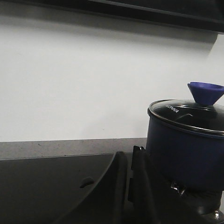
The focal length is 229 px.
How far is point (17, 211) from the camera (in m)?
0.334
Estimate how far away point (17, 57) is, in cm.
50.0
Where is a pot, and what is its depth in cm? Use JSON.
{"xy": [192, 149], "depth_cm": 30.0}
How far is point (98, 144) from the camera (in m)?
0.573
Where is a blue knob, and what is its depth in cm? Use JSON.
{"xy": [206, 92], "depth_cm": 34.2}
